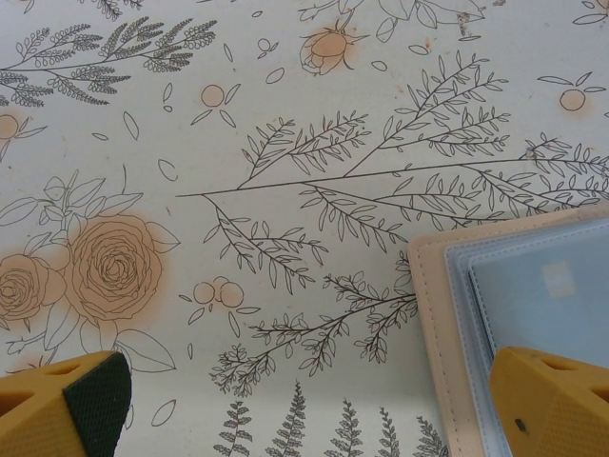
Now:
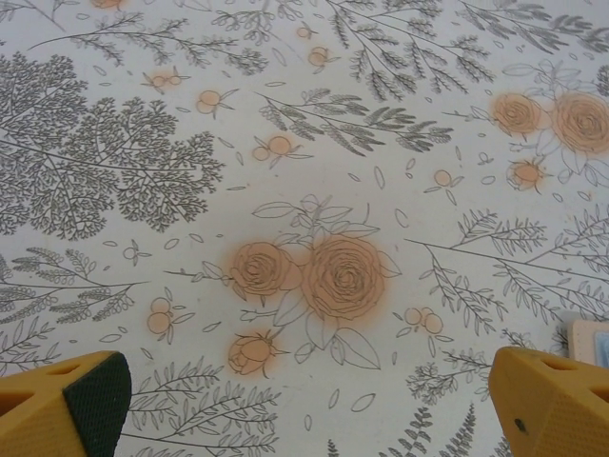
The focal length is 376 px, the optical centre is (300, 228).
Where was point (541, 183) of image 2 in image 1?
[353, 52]
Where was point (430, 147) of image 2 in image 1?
[189, 58]
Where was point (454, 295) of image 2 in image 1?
[252, 250]
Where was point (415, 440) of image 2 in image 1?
[233, 442]
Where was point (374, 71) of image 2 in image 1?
out of view
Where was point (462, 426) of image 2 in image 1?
[290, 412]
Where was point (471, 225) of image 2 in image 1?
[260, 147]
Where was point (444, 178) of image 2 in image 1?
[215, 95]
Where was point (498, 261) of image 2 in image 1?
[304, 185]
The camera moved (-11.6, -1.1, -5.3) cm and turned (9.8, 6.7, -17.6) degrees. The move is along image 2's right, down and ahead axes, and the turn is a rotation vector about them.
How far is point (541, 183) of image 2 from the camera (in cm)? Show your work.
Same point in image 1: (353, 52)
Lens distortion: small
With the camera's turn undone = (353, 52) rotated by (-9.8, -6.7, 17.6) degrees = (345, 142)
Parallax in x = 345 − 541 = -196 px
Pixels from centre = 345 − 300 = 45 px
Depth = (focal length × move right − pixels from centre × move ahead) ÷ parallax = (376 × (-11.6) − 45 × (-5.3)) ÷ (-196) = (-4361.6 − (-238.5)) ÷ (-196) = -4123.1 ÷ (-196) = 21.0 cm
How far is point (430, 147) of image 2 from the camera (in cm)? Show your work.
Same point in image 1: (189, 58)
Lens distortion: small
With the camera's turn undone = (189, 58) rotated by (-9.8, -6.7, 17.6) degrees = (195, 95)
Parallax in x = 195 − 430 = -235 px
Pixels from centre = 195 − 300 = -105 px
Depth = (focal length × move right − pixels from centre × move ahead) ÷ parallax = (376 × (-11.6) − (-105) × (-5.3)) ÷ (-235) = (-4361.6 − 556.5) ÷ (-235) = -4918.1 ÷ (-235) = 20.9 cm
